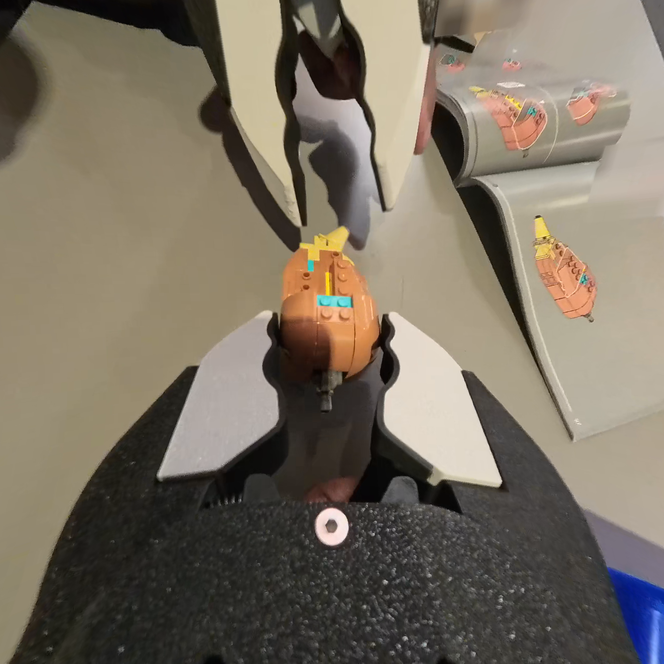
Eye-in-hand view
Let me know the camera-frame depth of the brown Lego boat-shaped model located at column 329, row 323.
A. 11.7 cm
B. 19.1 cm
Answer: A
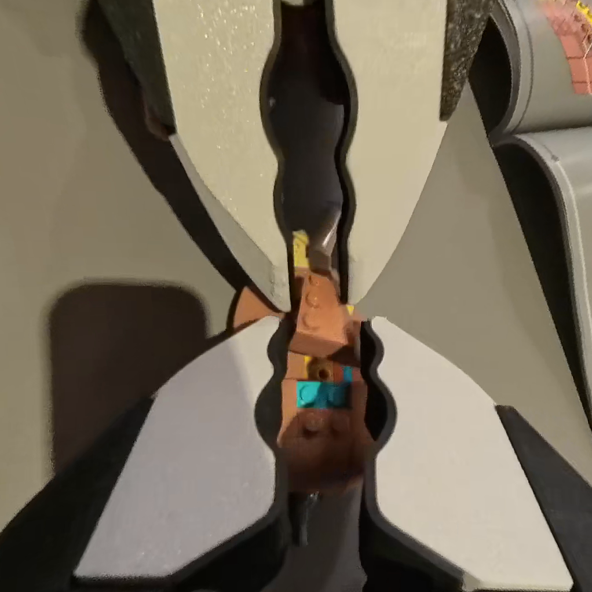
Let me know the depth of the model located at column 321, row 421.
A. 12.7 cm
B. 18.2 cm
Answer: A
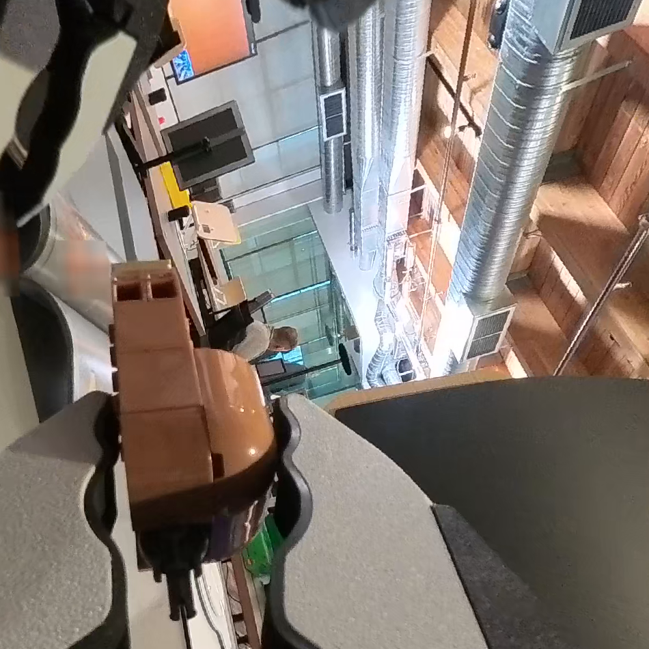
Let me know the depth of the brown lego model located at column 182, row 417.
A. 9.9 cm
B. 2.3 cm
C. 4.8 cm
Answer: A
